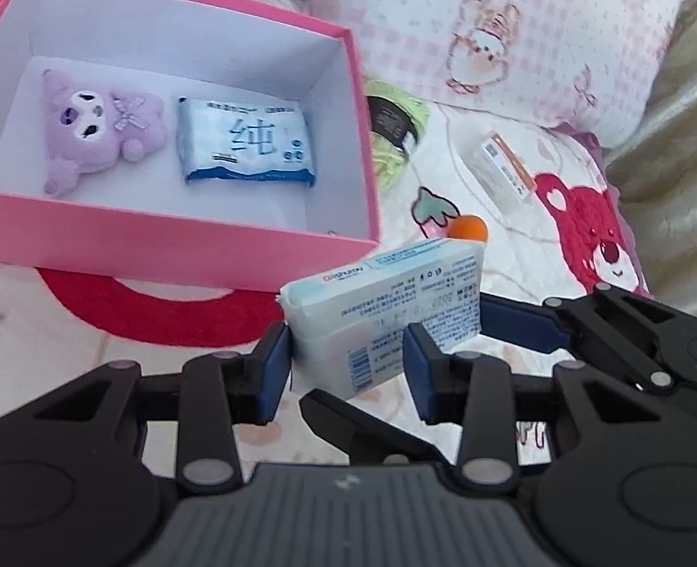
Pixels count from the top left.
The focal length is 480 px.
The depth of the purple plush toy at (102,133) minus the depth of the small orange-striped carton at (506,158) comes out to -220 mm.
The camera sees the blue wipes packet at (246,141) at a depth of 391 mm.
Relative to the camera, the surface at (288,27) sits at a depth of 355 mm.
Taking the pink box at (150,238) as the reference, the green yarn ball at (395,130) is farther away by 144 mm.
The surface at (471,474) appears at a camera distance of 63 mm.
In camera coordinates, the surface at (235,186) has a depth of 388 mm.
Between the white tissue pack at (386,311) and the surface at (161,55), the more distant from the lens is the surface at (161,55).
